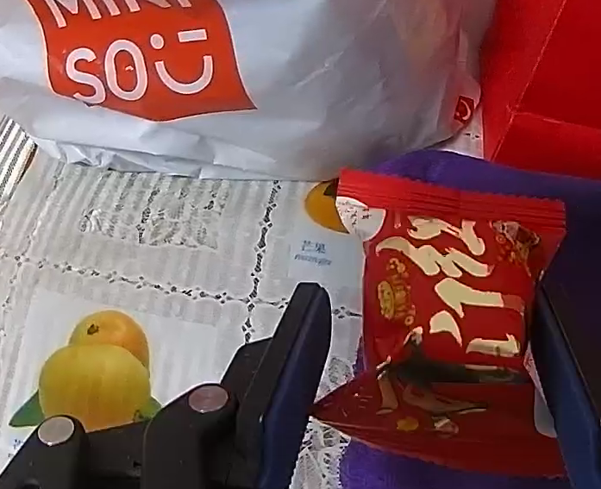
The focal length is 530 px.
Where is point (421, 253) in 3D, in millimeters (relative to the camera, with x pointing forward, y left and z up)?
(104, -24, -2)

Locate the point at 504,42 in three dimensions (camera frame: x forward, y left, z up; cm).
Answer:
(25.8, -10.9, 11.0)

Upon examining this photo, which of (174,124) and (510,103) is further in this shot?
(510,103)

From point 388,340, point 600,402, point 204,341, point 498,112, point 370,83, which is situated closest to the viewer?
point 600,402

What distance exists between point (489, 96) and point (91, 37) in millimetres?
221

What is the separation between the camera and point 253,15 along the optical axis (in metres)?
0.16

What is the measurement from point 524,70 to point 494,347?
0.587 feet

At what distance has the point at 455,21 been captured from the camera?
23.8 cm

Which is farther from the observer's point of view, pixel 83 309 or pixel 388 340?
pixel 83 309

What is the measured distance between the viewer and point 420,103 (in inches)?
9.28

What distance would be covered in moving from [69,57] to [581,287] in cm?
26.0

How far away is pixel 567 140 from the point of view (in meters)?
0.24

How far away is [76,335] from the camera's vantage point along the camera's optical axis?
9.15 inches

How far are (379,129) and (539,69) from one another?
77 millimetres

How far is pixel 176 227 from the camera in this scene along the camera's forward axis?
261 millimetres

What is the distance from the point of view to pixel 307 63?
17.6cm

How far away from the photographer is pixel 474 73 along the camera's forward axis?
311 mm

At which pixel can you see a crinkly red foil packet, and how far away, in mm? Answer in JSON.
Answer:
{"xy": [450, 304], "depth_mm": 95}
